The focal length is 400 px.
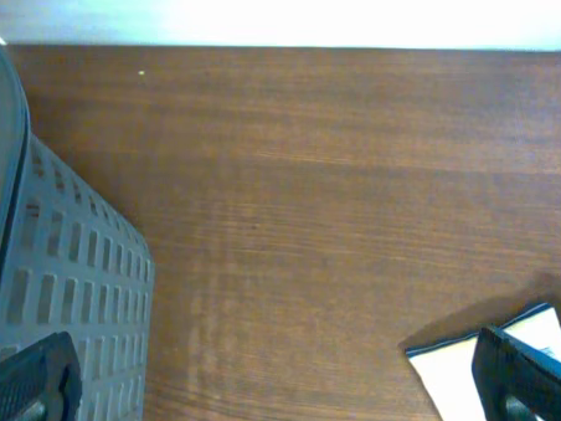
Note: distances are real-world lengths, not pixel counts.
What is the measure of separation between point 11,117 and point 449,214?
15.25 inches

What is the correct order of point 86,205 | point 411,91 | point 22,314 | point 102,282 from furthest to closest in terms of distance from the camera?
point 411,91, point 102,282, point 86,205, point 22,314

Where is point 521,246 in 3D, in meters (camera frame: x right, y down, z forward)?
(0.244, 0.036, 0.406)

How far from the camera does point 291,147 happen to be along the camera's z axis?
18.13 inches

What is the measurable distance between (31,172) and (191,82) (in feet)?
1.071

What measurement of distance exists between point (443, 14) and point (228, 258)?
0.346 meters

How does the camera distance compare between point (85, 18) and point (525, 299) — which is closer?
point (525, 299)

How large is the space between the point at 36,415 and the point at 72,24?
0.538 meters

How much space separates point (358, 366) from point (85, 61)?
49.7 cm

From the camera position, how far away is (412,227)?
42.2cm

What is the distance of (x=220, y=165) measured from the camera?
1.518 feet

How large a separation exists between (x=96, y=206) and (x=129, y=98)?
25.6 cm

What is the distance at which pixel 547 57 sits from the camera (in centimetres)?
45.8

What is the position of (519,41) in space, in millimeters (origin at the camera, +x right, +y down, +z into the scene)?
(268, -190, 449)

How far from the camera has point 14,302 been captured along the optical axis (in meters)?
0.190

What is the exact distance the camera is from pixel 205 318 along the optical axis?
41.8 centimetres

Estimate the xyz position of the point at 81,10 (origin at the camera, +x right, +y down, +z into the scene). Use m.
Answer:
(-0.237, -0.237, 0.473)

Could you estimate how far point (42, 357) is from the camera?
3.28 inches

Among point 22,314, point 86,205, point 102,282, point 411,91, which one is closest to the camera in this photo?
point 22,314

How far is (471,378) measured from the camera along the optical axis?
37.3cm

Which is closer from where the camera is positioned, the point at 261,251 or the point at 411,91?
the point at 261,251

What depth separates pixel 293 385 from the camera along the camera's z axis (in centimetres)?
39.2

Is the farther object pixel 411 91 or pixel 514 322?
pixel 411 91
